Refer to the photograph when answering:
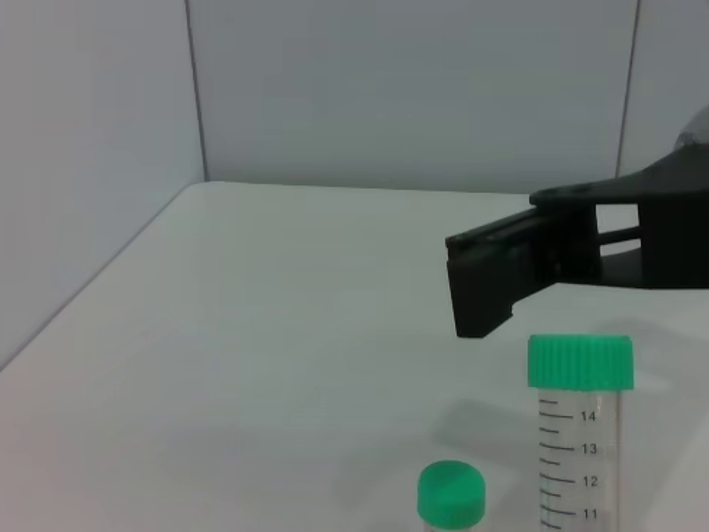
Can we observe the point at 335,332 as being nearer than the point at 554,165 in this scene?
Yes

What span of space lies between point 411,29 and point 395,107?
0.069 meters

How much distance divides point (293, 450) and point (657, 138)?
18.74 inches

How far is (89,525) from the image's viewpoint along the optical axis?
42.1cm

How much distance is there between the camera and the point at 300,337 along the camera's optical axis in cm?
57.4

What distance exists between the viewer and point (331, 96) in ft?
2.597

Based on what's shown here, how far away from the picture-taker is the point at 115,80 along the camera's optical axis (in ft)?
2.152

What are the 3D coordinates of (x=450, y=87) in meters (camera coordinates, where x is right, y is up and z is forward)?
(0.084, 0.156, 0.776)

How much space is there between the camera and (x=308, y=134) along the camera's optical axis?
80.9 cm

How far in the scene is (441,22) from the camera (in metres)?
0.753

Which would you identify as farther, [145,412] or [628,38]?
[628,38]

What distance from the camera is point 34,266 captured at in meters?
0.567

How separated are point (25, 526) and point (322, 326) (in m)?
0.228

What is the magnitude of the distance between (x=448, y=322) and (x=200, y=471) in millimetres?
208

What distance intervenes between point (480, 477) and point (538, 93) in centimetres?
55.6

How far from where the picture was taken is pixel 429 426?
1.597ft

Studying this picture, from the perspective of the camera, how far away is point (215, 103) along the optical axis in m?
0.807

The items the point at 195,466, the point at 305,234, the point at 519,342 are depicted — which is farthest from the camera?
the point at 305,234

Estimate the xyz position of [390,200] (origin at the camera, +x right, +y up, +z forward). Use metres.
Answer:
(0.032, 0.058, 0.783)

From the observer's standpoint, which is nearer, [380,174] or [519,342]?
[519,342]

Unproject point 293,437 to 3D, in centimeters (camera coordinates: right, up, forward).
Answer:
(-3.3, -9.3, 47.9)

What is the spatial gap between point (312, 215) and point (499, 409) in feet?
1.003

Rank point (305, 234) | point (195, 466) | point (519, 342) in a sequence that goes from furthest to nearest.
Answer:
1. point (305, 234)
2. point (519, 342)
3. point (195, 466)
